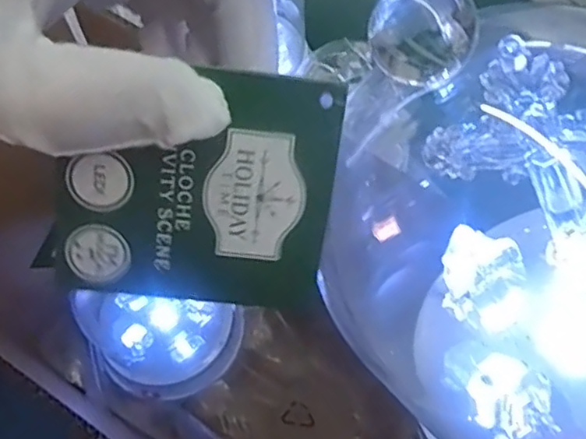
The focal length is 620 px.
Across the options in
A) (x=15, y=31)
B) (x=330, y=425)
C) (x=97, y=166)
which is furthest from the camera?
(x=330, y=425)

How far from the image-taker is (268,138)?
15.8 centimetres

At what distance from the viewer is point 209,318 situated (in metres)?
0.620

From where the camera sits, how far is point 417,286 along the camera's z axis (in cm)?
29.8

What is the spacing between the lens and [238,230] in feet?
0.545

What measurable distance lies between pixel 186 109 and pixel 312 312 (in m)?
0.506

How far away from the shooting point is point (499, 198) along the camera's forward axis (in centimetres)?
29.1

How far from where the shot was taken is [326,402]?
62.4cm

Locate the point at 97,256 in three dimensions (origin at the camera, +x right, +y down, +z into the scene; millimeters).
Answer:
(-52, 10, 166)

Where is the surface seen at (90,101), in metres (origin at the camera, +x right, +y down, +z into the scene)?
(-0.044, -0.026, 0.135)

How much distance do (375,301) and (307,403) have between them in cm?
35.3

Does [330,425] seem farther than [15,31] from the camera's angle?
Yes

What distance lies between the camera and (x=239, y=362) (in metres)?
0.634

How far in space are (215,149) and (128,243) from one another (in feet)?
0.115

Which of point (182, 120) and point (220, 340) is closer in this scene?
point (182, 120)

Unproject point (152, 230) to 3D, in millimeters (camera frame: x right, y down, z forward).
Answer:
(-37, 3, 165)

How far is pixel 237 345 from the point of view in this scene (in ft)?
2.057

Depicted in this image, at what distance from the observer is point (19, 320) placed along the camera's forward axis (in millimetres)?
564

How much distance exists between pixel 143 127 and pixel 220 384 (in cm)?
50.6

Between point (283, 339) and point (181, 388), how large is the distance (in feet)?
0.367

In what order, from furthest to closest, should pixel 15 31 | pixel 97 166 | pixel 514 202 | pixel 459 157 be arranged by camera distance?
pixel 514 202
pixel 459 157
pixel 97 166
pixel 15 31

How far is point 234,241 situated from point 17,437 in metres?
1.339

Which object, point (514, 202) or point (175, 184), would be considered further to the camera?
point (514, 202)
